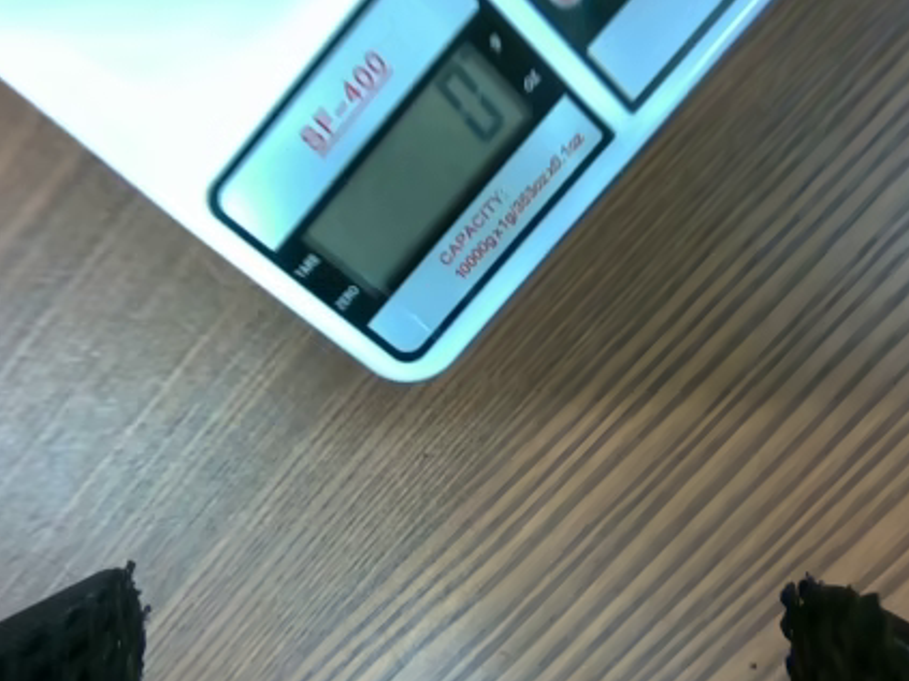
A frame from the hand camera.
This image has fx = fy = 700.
Operator: Give the vertical distance between the gripper's pointing direction and the scale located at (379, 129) in the hand-mounted camera view.
Robot: up 53 mm
Operator: how far in front of the tool tip is the scale, along the approach
Robot: 76 mm
Operator: How far do I shift left or right to line up with the scale?
Robot: left 21 mm
